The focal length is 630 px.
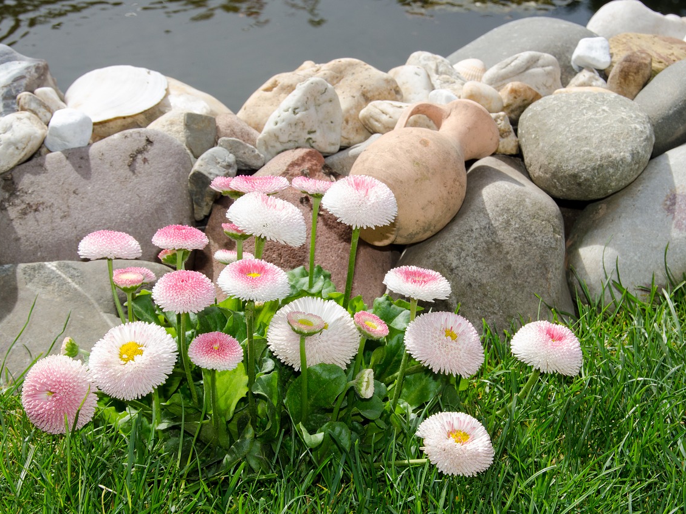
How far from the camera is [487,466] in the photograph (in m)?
1.47

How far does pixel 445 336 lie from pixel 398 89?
93.4 inches

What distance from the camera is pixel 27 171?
2969 millimetres

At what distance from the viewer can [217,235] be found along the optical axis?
2877 mm

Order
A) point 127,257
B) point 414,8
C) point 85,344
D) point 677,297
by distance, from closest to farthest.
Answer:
point 127,257 → point 85,344 → point 677,297 → point 414,8

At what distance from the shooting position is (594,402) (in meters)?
2.03

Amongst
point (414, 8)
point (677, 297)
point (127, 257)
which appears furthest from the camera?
point (414, 8)

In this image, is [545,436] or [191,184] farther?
[191,184]

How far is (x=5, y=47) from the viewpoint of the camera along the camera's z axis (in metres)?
3.71

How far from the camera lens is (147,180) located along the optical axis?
9.60ft

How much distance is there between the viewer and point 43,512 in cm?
153

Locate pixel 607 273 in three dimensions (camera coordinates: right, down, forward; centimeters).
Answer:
(121, 8, 289)

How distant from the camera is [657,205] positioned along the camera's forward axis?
2970 mm

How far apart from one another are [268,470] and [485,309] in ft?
4.19

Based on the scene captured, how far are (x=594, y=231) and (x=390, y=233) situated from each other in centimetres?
112

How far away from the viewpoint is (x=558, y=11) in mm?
7039

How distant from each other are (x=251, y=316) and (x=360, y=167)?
120cm

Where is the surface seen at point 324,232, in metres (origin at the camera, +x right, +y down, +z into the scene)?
(-0.08, -0.11, 2.81)

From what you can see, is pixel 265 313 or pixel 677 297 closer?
pixel 265 313

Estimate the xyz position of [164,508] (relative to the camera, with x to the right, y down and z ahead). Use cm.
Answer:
(-46, 65, 162)

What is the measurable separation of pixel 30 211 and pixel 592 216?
270 cm

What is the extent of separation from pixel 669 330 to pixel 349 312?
1.38 metres

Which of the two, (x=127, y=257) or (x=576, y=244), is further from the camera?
(x=576, y=244)
